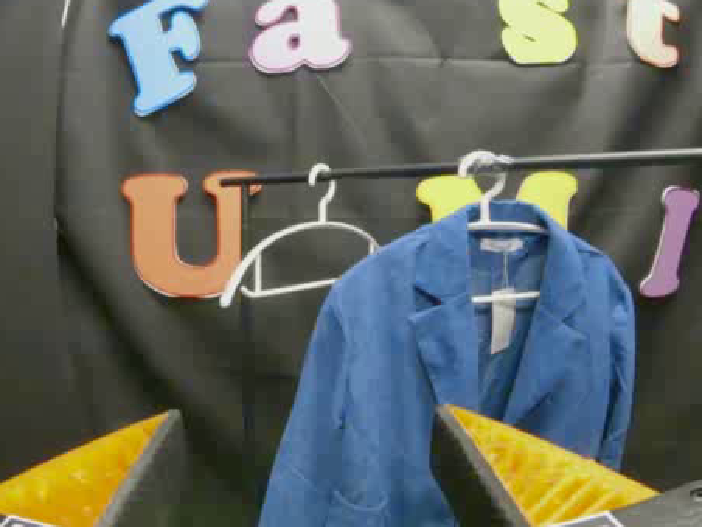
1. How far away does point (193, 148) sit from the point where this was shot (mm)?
946
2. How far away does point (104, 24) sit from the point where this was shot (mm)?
903
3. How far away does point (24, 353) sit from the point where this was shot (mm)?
806
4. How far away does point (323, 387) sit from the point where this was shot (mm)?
530
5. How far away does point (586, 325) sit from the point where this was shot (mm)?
524
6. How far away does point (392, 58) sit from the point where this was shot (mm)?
932
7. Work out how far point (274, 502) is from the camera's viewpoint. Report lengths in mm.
546
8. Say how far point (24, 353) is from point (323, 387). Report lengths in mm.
663
